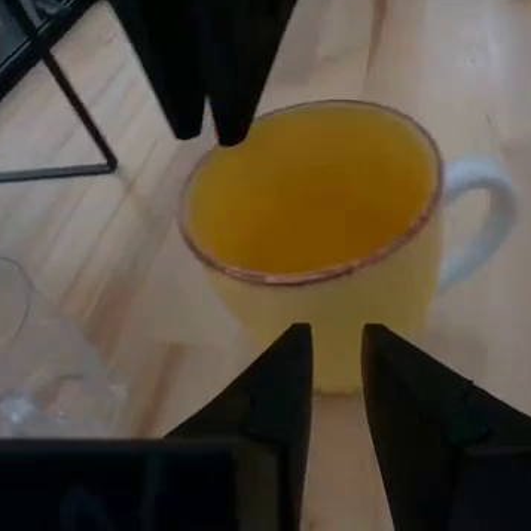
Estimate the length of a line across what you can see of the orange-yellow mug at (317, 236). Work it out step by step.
Actual size: about 8.6 cm
Opposite edges: (239, 318), (422, 127)
Size in the image = sqrt((422 - 239)^2 + (318 - 127)^2) = 265 px
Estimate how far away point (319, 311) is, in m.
0.14
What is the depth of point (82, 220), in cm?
34.2
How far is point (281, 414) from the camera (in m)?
0.07
